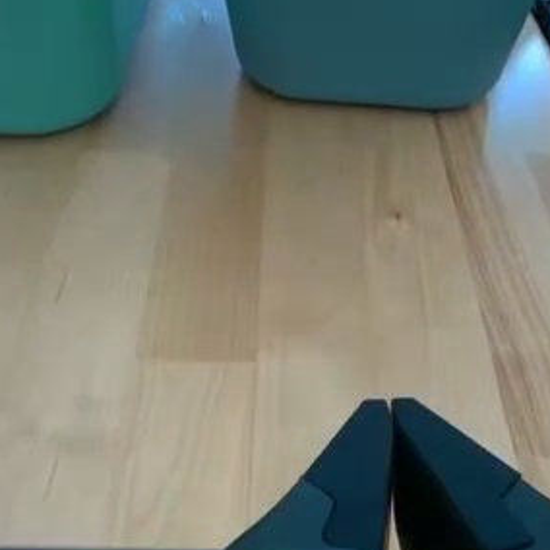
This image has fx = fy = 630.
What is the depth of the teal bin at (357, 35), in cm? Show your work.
Real size ≈ 15.2 cm
Edge pixels: (233, 33), (518, 33)
Size in the image = 518 - 233 = 285 px
Distance = focal length · real size / size in the image = 630 · 15.2 / 285 = 33.6 cm
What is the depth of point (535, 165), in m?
0.34
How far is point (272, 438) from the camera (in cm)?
22.8
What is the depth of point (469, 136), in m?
0.35
